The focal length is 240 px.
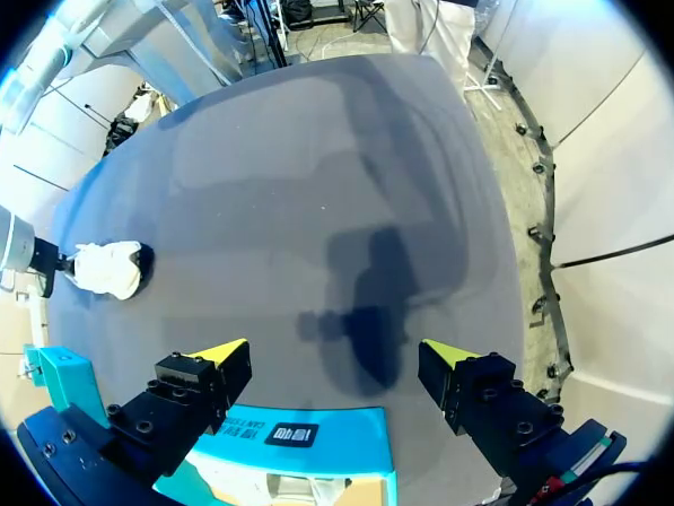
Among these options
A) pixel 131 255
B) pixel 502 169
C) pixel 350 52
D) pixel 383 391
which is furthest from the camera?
pixel 350 52

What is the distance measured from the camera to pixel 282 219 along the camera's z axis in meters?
0.337

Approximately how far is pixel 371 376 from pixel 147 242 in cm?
46.7

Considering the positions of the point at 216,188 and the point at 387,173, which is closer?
the point at 387,173

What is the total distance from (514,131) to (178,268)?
1.864m

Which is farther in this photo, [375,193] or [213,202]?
[213,202]

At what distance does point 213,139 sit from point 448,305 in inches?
19.48

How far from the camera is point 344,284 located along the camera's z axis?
31.3 centimetres

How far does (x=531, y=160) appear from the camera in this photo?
1080 mm

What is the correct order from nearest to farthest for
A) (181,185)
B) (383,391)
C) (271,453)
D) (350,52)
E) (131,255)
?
1. (271,453)
2. (383,391)
3. (131,255)
4. (181,185)
5. (350,52)

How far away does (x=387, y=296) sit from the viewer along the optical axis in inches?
11.98

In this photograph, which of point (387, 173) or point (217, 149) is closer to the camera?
point (387, 173)

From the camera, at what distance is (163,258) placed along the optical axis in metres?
0.352

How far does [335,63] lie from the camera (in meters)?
0.388

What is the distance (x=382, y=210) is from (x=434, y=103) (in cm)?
24.6

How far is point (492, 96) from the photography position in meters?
1.186

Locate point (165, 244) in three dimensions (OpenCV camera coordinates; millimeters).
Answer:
(-314, -16, 356)

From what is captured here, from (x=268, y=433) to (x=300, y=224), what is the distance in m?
0.283

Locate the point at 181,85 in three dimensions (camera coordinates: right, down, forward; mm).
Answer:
(-566, -611, 567)

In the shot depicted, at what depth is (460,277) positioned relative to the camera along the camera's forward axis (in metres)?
0.298

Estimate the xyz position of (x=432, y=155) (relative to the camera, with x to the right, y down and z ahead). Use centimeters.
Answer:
(15.1, -15.3, 33.2)

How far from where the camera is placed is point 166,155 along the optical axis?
39.5 cm

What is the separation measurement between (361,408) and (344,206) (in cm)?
28.6
